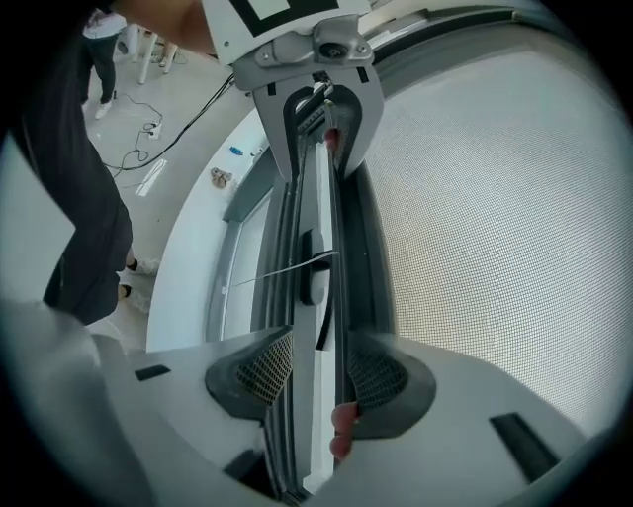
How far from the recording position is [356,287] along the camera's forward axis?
0.106 metres

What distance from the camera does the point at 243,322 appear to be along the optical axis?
1.784 feet

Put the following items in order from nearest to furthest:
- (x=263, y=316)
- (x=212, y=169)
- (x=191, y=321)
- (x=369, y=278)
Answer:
(x=369, y=278) → (x=263, y=316) → (x=191, y=321) → (x=212, y=169)

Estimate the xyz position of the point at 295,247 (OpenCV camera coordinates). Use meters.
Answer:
(-0.039, -0.011, 0.236)

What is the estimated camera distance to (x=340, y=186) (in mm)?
135

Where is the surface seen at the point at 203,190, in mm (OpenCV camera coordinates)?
(-719, -393, 748)

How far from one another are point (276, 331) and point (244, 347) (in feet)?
0.099

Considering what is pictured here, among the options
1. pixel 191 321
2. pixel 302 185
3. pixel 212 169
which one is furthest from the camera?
pixel 212 169

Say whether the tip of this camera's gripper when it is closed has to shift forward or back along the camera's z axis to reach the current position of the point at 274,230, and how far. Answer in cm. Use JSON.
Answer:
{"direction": "forward", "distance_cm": 15.0}

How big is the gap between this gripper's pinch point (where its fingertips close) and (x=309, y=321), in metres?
0.104

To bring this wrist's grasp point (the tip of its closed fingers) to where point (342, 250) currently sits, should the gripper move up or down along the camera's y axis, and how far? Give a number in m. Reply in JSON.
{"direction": "up", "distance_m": 0.056}

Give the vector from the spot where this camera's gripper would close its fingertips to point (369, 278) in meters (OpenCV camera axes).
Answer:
(0.043, -0.035, -0.003)

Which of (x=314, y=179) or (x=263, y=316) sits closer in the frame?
(x=263, y=316)

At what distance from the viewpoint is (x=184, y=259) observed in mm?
616

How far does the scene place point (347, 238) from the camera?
0.390ft

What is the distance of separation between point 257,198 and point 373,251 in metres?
0.691

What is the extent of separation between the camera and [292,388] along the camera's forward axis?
0.510 ft

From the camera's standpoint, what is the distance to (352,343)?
0.084 m

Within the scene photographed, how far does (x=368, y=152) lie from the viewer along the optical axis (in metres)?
0.122

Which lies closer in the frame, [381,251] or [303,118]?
[381,251]

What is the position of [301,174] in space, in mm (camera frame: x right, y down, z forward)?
(-39, -170, 297)

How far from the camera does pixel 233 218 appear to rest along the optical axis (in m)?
0.782

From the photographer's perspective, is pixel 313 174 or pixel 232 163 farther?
pixel 232 163

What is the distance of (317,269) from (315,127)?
40.6 centimetres

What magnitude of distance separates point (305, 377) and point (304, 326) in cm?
7.4

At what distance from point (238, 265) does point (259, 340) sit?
28.62 inches

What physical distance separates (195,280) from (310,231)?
75.1cm
